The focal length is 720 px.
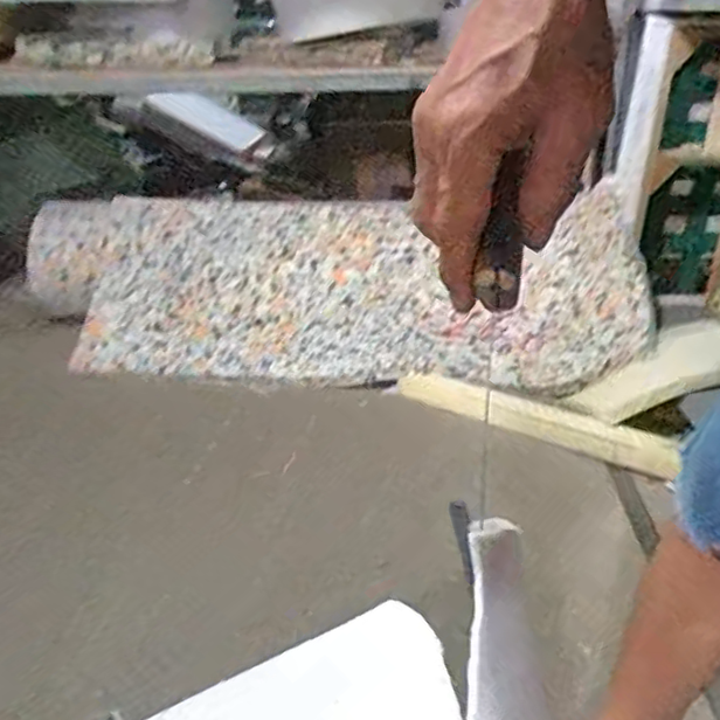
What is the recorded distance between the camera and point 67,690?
860 millimetres

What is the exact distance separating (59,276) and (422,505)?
112.6 centimetres

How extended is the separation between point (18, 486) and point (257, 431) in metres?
0.431

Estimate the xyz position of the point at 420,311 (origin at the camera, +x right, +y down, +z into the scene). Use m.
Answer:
(0.141, -0.114, 1.674)

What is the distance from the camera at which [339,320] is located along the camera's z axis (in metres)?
1.670

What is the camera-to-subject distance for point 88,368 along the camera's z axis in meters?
1.598

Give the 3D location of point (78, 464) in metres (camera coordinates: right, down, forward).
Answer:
(-0.510, 0.190, 1.297)

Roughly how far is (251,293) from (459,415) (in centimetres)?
59.4

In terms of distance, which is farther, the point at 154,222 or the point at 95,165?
the point at 95,165

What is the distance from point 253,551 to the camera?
1.105 meters

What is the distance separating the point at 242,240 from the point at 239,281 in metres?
0.111

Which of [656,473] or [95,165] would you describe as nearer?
[656,473]

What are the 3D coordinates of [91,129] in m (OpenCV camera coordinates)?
(-0.970, -0.835, 2.586)

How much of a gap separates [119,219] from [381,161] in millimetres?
1009

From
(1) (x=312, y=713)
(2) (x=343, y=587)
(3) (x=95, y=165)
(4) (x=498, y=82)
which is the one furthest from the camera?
(3) (x=95, y=165)

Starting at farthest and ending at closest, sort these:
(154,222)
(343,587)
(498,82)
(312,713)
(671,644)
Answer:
(154,222) > (343,587) > (671,644) > (498,82) > (312,713)

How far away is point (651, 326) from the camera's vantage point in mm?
1462

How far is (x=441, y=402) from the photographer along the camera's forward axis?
147.2cm

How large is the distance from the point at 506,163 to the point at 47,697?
2.788 feet

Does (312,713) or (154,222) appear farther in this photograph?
(154,222)

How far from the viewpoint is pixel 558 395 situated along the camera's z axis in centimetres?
143.0

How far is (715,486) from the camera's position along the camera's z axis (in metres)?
0.482

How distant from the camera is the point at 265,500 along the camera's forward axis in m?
1.222
